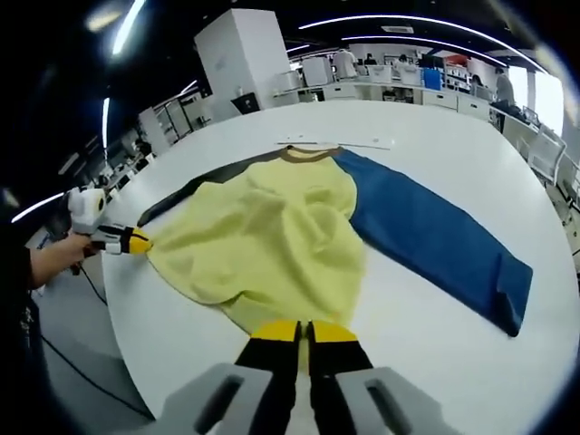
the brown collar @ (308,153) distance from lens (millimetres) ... 374
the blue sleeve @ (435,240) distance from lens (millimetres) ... 172
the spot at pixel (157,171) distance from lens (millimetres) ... 786
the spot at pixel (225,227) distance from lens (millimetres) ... 233
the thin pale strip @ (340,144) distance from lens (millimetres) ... 387
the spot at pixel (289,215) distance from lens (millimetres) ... 204
